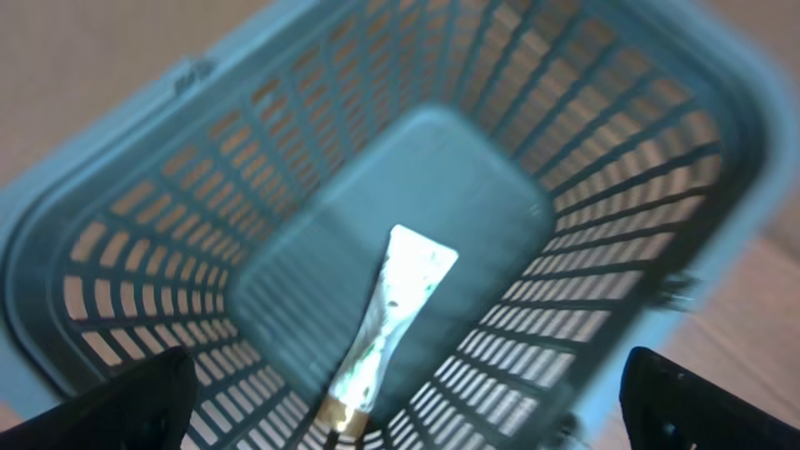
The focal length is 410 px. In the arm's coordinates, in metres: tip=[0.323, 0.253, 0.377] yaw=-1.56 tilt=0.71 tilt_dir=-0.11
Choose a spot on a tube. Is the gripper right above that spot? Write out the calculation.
Tube: pixel (418, 260)
Spot straight below the gripper: (367, 336)
Gap right in the image ≈ 0.052 m
Gap up in the image ≈ 0.079 m
Image right, in the arm's axes = (cos(yaw), sin(yaw)) = (cos(-1.56), sin(-1.56)) = (0.011, -1.000)
Image up, in the arm's axes = (-sin(yaw), cos(yaw)) = (1.000, 0.011)
Move = gap right · image right + gap up · image up = 0.052 · (0.011, -1.000) + 0.079 · (1.000, 0.011) = (0.080, -0.051) m
New position = tip + move = (0.323, 0.253) + (0.080, -0.051) = (0.403, 0.202) m
Length of the move = √(0.080² + (-0.051)²) = 0.095 m
Lined up (within 0.02 m)? 0.095 ≥ 0.02, so no
